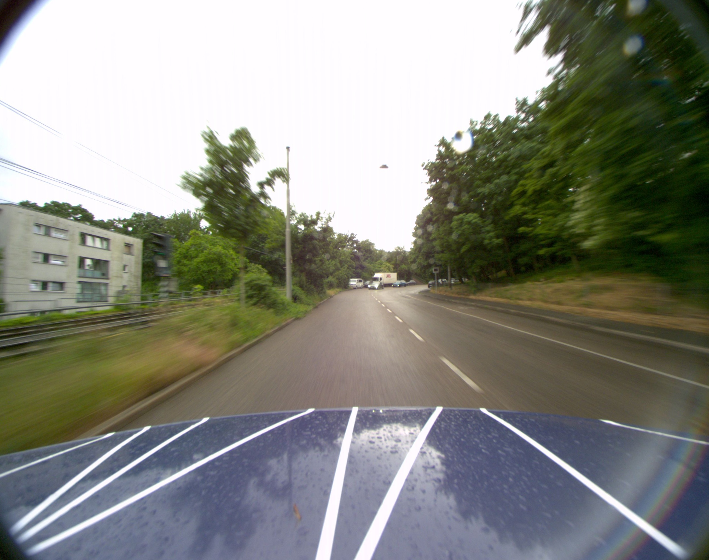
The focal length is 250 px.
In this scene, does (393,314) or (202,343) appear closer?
(202,343)

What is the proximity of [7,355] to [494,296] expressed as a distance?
21641 mm

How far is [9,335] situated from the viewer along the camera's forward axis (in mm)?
9084

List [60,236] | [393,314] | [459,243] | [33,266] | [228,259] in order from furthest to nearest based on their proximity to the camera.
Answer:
[228,259], [60,236], [33,266], [459,243], [393,314]

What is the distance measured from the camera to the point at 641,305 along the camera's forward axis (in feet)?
26.4

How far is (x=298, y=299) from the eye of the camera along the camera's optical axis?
13.9m

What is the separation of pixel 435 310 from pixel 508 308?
3.81 metres

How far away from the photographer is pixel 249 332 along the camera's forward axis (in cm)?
715

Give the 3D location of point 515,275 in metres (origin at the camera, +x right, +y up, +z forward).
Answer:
(15.78, 0.75, 24.55)

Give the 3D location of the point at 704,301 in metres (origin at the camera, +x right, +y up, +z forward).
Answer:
(9.41, -0.51, 6.72)

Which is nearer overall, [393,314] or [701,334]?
[701,334]

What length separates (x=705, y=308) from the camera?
670 centimetres

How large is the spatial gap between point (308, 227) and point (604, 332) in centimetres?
1549

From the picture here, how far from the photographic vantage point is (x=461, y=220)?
56.2 feet

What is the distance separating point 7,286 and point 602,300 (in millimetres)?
41554

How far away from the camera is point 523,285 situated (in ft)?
60.4

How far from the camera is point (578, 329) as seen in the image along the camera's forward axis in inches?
324

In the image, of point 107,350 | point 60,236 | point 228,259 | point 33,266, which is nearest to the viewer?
point 107,350

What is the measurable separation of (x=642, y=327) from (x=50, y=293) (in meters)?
42.2

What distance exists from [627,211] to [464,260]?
1135 cm

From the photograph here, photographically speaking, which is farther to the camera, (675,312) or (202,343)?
(675,312)

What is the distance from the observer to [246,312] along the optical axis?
326 inches

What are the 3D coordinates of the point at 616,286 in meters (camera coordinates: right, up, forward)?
(11.05, -0.18, 10.54)
